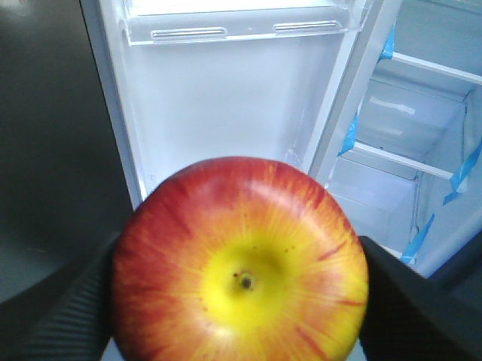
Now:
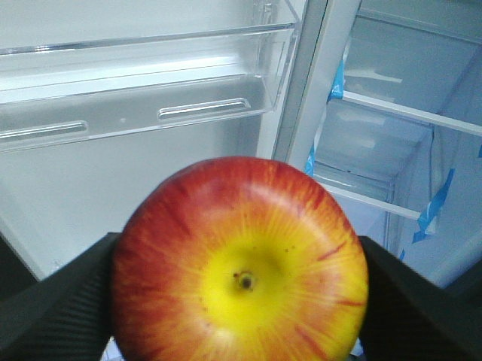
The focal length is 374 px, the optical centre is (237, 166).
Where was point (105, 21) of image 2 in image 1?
out of view
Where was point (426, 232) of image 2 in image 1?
[458, 190]
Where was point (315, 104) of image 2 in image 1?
[374, 53]
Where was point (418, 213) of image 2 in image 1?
[450, 174]
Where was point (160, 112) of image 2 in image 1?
[274, 26]
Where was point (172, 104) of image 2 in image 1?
[282, 21]
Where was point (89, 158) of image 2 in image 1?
[197, 77]
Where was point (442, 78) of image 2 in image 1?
[477, 57]
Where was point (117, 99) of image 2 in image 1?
[241, 16]
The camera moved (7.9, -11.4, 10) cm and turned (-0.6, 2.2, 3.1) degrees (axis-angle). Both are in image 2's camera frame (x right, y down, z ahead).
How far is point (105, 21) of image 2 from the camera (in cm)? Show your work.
In image 1: out of view, so can't triangulate
Estimated depth ≈ 30.6 cm
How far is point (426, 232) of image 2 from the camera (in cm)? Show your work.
In image 1: (458, 190)
Lens distortion: small
Without the rotation = (458, 190) rotated by (0.6, -2.2, -3.1) degrees = (440, 174)
Parallax in y = 174 - 232 = -58 px
Pixels from centre = 174 - 166 = 8 px
Depth = (focal length · move down - pixels from centre · move ahead) / parallax = (374 · (-11.4) - 8 · 10) / (-58) = (-4263.6 - 80) / (-58) = -4343.6 / (-58) = 74.9 cm
